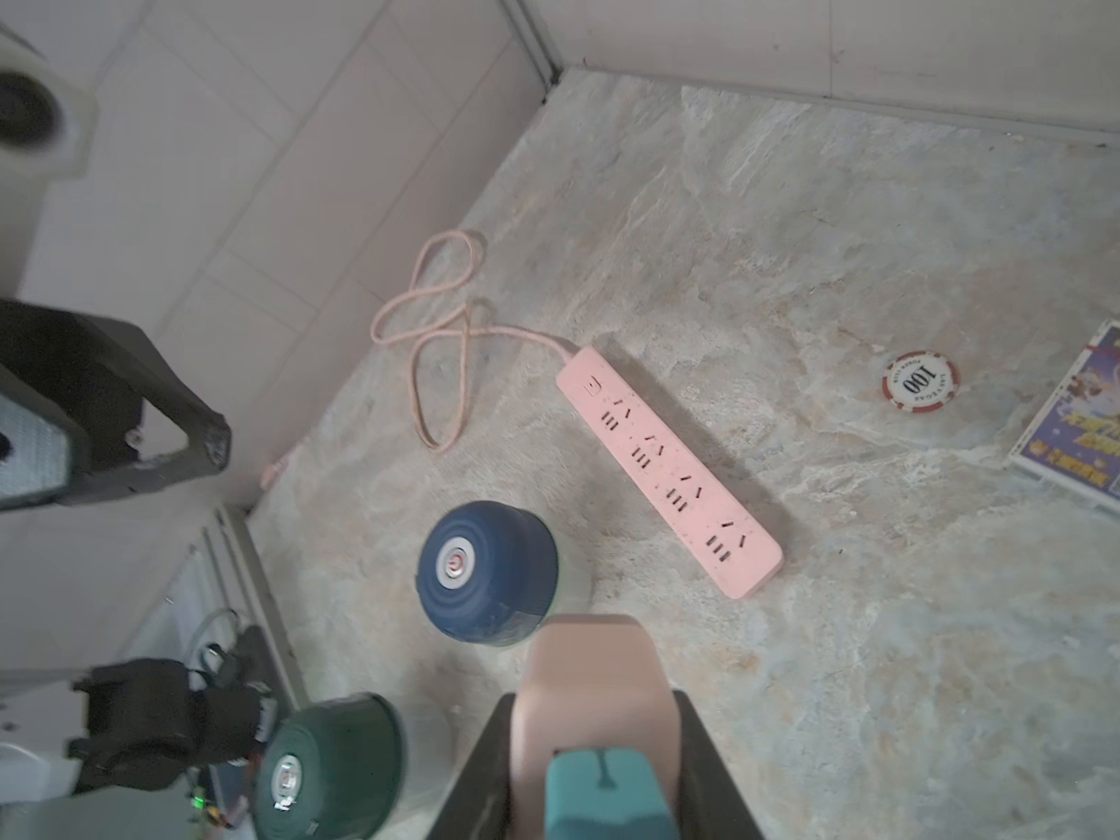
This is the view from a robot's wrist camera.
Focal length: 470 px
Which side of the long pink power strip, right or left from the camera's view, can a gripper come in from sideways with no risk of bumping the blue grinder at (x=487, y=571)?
right
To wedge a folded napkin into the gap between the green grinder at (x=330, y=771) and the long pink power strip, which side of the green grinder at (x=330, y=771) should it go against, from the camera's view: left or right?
right
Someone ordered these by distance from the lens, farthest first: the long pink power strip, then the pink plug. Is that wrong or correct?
correct
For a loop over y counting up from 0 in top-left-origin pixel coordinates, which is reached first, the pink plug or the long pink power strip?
the long pink power strip
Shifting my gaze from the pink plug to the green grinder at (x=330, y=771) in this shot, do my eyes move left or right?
left
